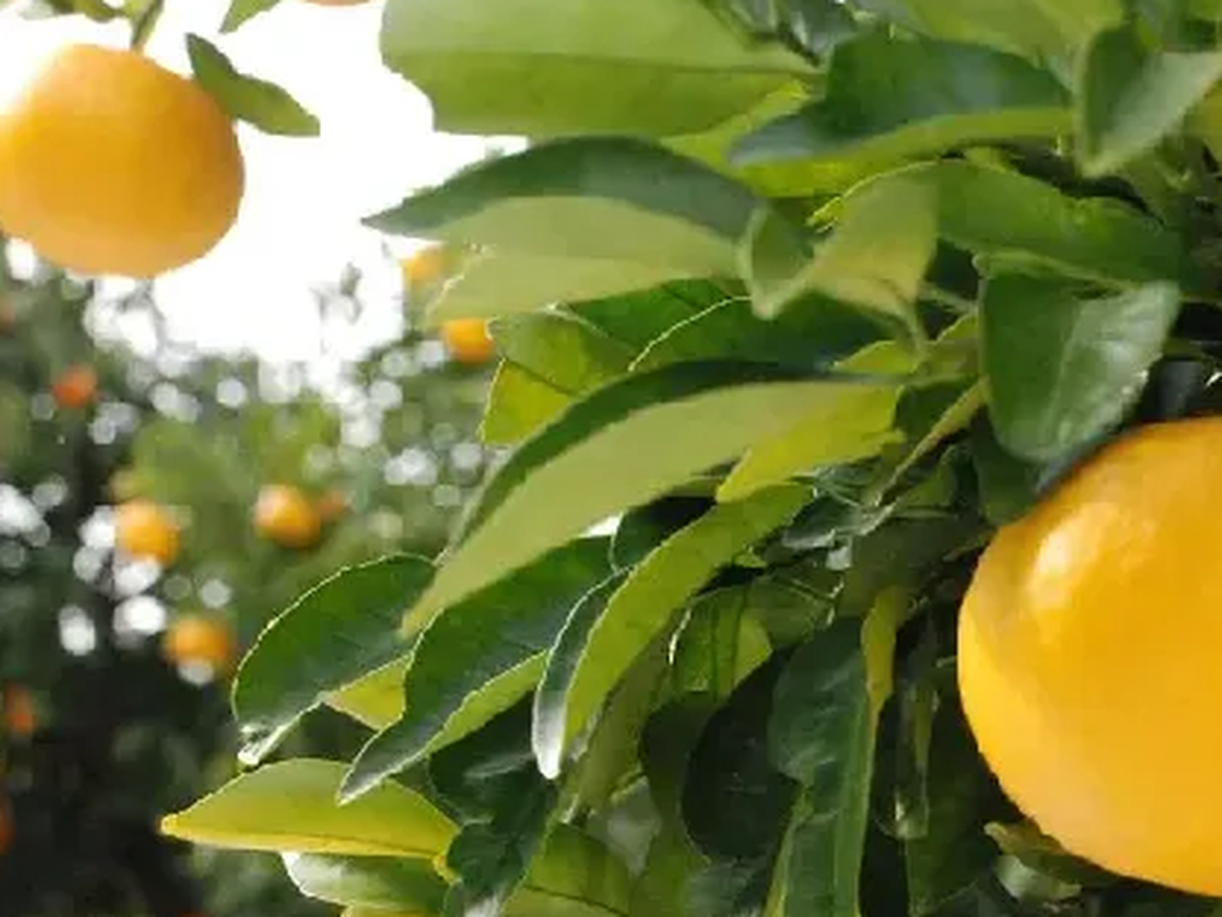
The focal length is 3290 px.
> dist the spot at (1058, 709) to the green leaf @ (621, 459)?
Around 8.9 centimetres.
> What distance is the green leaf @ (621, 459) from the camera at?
Around 57.6 centimetres.
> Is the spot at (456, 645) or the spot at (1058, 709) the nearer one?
The spot at (1058, 709).
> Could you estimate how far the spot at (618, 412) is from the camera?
Around 58.1 centimetres.
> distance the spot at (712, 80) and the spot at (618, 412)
Around 9.1 centimetres.
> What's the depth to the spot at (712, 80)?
Around 64.1 centimetres.
